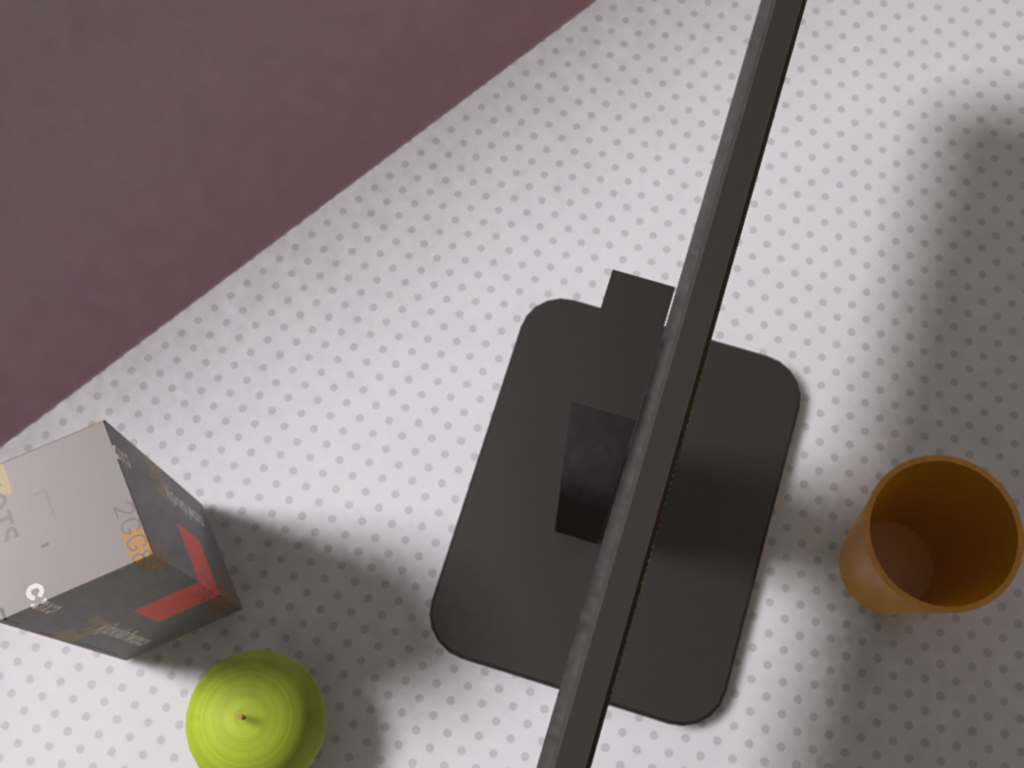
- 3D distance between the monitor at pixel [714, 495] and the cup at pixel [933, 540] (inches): 5
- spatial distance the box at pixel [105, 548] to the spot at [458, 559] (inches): 9
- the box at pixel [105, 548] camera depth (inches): 22
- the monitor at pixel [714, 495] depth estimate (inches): 30
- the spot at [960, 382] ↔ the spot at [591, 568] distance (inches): 10
